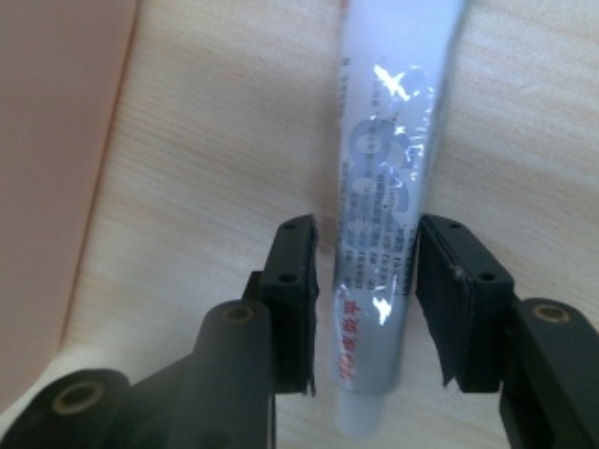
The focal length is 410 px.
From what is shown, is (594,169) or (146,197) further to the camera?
(146,197)

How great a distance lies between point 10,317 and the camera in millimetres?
114

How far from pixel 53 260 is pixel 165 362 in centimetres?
5.0

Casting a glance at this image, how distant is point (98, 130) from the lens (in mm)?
115

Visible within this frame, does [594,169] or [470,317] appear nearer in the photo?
[470,317]

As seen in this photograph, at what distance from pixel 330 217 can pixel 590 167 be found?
0.233ft

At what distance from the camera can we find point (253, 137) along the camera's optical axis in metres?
0.12

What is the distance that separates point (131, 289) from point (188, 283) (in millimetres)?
20

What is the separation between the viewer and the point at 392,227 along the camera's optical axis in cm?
8.8

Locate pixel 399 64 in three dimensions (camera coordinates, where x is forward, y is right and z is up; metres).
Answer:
(0.080, 0.020, 0.032)

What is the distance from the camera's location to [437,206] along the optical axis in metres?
0.11

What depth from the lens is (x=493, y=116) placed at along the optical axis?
102mm

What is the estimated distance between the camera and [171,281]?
13.4cm

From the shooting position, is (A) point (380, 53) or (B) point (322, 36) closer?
(A) point (380, 53)

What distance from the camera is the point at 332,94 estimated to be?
0.11 meters

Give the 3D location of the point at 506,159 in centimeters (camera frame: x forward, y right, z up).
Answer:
(10.4, 5.5, 1.7)

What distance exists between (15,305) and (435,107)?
0.12 metres

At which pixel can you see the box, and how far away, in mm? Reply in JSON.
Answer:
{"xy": [12, 188], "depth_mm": 95}
